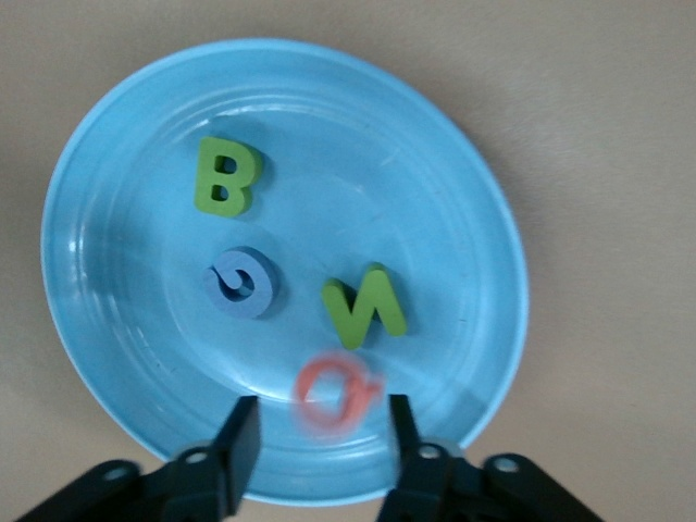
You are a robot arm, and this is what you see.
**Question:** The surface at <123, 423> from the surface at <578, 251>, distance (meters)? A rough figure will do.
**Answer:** about 0.21 m

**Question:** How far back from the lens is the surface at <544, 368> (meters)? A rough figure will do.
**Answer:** about 0.18 m

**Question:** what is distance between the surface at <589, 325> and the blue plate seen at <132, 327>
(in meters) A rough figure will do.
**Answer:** about 0.20 m

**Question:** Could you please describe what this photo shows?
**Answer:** A round blue plate sits on a plain beige surface, with several colourful letter- or number-shaped pieces on it. Two are green, one is blue and one is a reddish piece that looks blurred. The black fingers of a gripper reach in from the bottom edge.

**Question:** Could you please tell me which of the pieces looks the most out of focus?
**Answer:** The reddish one near the gripper.

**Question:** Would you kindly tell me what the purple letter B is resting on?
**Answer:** The B is green, not purple; it's on a plate.

